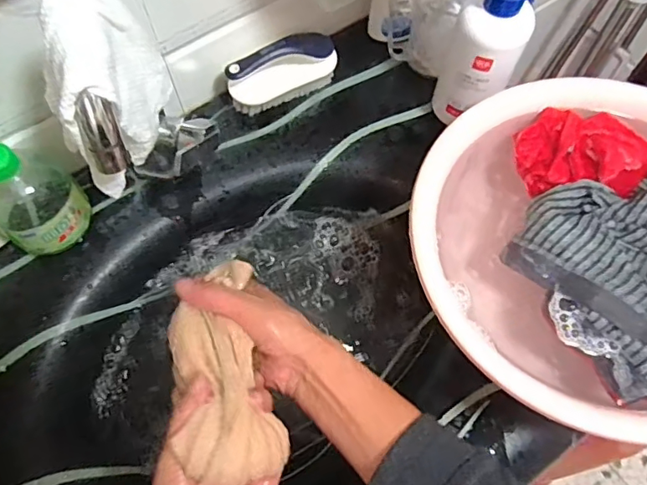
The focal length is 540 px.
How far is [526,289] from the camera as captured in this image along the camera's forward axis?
20.08 inches

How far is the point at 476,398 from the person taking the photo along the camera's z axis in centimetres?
50.5

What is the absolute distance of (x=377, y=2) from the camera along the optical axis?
0.639 m

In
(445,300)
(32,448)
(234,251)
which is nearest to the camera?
(445,300)

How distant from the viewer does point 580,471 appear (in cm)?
122.1

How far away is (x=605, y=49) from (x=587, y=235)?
832 millimetres

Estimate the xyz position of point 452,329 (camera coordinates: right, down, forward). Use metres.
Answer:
(0.100, 0.068, 0.425)

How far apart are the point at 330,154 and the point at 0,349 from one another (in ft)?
1.308

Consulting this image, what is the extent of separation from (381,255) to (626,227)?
24.1cm

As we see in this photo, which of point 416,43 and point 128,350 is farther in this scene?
point 416,43

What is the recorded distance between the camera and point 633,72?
4.127ft

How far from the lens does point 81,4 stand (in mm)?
337

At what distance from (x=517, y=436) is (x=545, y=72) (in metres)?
0.866

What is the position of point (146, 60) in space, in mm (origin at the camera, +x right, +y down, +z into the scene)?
(-138, -142, 412)

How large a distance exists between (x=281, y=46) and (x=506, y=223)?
305 mm

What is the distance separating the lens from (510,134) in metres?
0.522

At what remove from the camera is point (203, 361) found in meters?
0.395

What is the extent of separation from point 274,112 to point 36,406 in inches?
15.60

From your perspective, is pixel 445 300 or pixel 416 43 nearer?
pixel 445 300

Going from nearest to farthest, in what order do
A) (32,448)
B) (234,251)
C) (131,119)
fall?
(131,119) < (32,448) < (234,251)

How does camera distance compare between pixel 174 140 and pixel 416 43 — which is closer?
pixel 174 140

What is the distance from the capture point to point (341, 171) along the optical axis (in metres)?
0.617

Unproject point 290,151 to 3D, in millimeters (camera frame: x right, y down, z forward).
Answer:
(-39, -104, 611)
